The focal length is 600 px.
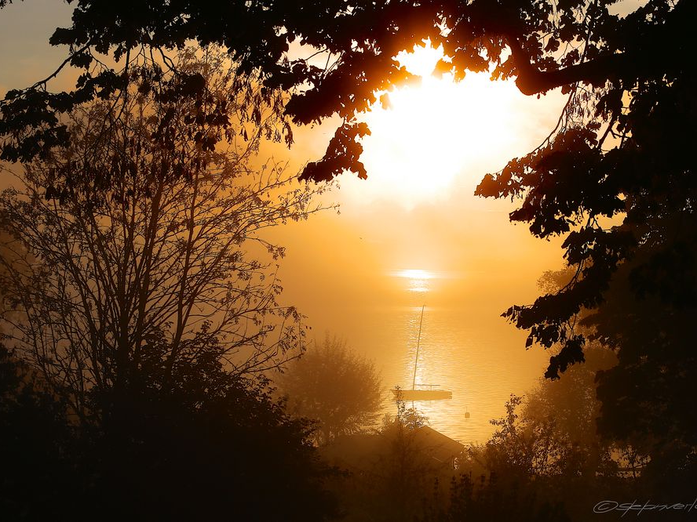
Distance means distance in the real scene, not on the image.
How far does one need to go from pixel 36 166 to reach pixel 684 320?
19831 mm

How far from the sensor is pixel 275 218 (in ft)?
47.4

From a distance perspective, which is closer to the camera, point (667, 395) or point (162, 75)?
point (162, 75)

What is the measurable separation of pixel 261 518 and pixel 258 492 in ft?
1.48

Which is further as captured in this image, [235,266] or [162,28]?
[235,266]

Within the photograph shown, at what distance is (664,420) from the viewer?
857 inches

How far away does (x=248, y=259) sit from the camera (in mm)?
15984

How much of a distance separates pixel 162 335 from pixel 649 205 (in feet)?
31.8

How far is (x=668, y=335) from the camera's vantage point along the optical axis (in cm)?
2071

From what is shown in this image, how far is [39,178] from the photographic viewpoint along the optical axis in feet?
42.9

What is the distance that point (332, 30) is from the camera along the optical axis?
6.40 metres

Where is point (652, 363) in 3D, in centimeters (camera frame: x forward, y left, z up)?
(2152, -1082, -365)

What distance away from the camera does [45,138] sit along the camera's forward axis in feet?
22.4

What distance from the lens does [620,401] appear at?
2192cm

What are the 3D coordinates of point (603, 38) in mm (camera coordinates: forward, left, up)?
(7856, -3314, 2897)

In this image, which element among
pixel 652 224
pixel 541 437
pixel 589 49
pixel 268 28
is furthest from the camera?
pixel 541 437

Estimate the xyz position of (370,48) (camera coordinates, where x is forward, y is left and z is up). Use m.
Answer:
(6.90, -0.26, 2.46)

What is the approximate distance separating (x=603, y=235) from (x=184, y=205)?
9221 millimetres

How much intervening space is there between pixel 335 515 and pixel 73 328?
6785 millimetres

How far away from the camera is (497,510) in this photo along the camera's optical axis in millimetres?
11508

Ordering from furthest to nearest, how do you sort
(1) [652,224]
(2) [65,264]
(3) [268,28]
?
(1) [652,224] > (2) [65,264] > (3) [268,28]

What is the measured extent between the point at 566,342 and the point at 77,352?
33.7ft

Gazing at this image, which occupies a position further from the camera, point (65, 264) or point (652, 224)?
point (652, 224)
